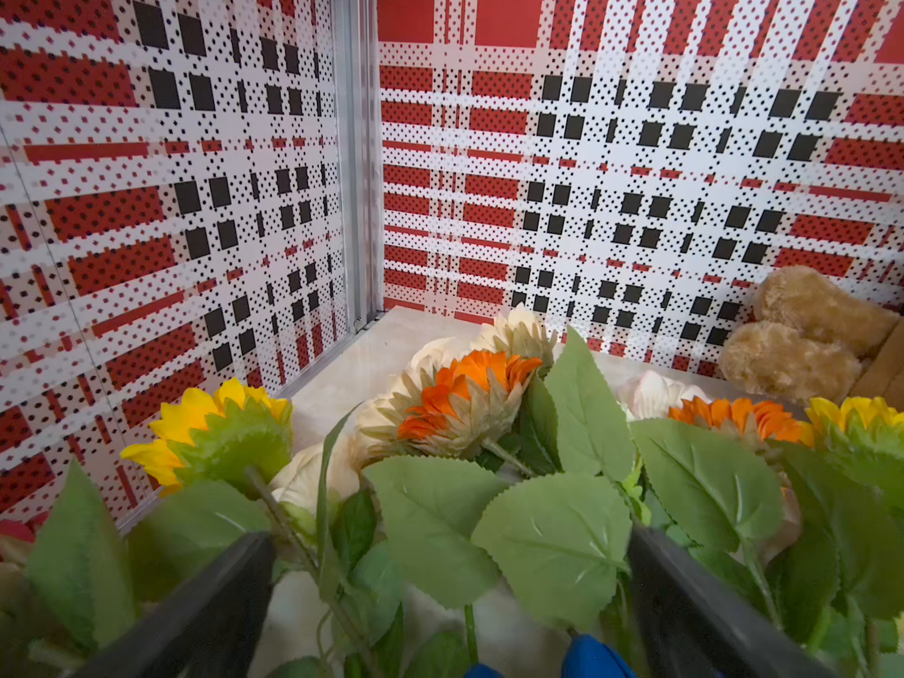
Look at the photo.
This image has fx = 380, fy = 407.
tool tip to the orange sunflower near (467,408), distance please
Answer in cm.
about 13.5cm

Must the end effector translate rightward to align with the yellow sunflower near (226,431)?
no

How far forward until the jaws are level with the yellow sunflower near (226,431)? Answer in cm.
about 11.6cm

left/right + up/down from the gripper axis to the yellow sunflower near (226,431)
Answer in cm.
13.3cm left; 6.3cm down

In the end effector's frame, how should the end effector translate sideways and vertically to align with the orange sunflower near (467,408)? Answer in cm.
1.1cm right; 5.3cm down

